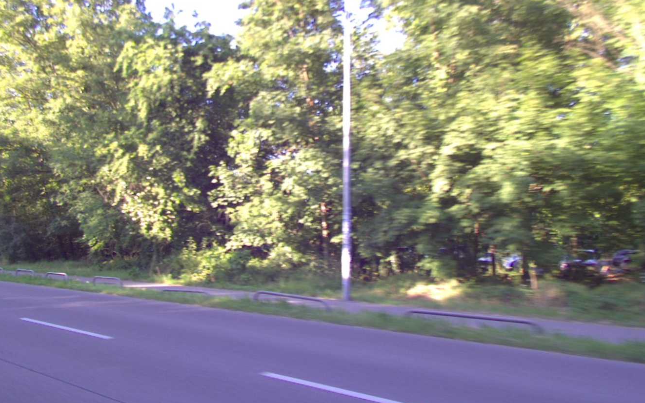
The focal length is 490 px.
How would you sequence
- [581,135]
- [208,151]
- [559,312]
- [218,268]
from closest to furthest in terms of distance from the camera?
[559,312] < [581,135] < [218,268] < [208,151]

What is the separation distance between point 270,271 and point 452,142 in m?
7.85

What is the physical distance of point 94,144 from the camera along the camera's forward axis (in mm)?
20888

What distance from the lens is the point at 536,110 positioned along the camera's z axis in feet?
39.9

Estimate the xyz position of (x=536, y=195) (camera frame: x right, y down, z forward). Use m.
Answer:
(4.72, -0.10, 11.51)

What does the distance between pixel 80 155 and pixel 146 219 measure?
625 cm

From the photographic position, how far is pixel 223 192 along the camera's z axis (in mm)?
21762

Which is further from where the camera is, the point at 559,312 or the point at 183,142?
the point at 183,142

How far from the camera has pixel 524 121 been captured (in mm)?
12126

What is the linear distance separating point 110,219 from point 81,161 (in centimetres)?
333

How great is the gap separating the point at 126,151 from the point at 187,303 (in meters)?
10.4

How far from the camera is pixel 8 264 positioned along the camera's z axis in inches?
1103

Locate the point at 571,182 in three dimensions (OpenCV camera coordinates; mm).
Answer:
(5550, -389, 11788)

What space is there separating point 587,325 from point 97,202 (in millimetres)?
18287

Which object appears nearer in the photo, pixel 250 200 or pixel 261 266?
pixel 261 266

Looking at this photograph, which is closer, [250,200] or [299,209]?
[299,209]

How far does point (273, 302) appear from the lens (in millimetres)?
11700

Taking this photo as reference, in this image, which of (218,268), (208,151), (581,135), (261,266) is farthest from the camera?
(208,151)

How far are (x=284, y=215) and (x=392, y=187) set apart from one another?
21.0 ft

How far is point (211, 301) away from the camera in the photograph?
10492 millimetres

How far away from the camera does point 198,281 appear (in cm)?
1731

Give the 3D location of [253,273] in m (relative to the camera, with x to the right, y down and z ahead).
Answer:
(-2.50, 2.55, 17.34)

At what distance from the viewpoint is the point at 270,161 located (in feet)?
64.8
